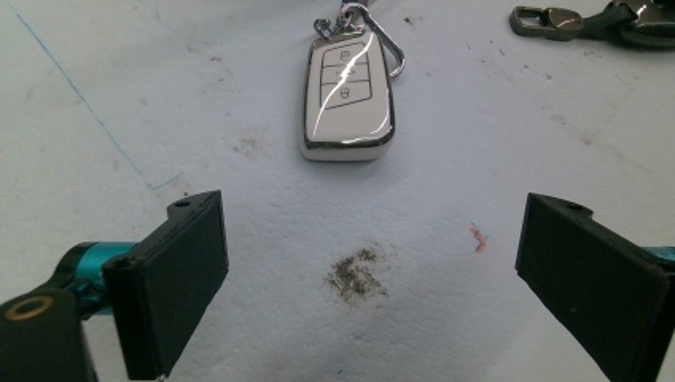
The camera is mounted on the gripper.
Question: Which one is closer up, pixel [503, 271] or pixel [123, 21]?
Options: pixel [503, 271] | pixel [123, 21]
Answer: pixel [503, 271]

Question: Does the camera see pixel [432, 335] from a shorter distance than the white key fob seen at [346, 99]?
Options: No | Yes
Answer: Yes

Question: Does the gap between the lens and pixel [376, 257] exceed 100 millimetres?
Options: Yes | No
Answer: Yes

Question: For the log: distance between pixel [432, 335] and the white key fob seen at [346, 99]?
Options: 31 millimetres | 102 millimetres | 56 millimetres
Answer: 102 millimetres

